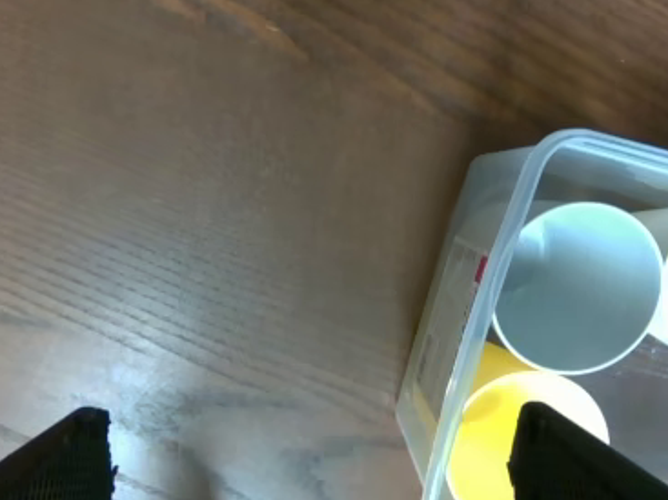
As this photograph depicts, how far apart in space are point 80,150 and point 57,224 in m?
0.04

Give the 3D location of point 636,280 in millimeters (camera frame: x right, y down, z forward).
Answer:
(143, 14, 288)

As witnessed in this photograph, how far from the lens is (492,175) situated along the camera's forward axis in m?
0.32

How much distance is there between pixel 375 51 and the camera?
316mm

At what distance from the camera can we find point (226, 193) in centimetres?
31.7

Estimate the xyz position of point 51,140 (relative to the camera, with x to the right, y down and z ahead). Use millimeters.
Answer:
(-147, -57, 298)

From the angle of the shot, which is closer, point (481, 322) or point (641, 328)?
point (481, 322)

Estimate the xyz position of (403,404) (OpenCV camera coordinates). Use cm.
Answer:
(3.9, 8.9, 34.7)

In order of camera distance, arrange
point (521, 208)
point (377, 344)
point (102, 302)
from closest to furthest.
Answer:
point (521, 208) → point (102, 302) → point (377, 344)

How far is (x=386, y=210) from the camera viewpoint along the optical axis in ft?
1.09

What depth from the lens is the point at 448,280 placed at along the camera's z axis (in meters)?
0.34

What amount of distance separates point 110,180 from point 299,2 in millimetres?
137

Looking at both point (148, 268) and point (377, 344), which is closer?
point (148, 268)

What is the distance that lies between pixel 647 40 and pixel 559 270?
13.9cm

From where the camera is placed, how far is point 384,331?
13.55 inches

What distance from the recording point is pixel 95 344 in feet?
1.05

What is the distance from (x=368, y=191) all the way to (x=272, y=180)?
5.4 centimetres

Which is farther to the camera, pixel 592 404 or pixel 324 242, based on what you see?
pixel 324 242

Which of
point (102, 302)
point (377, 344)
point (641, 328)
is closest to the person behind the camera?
point (641, 328)

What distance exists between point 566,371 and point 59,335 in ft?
0.85

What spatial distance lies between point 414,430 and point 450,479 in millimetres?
57

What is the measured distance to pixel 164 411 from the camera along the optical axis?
0.33 meters

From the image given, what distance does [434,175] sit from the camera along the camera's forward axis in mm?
333
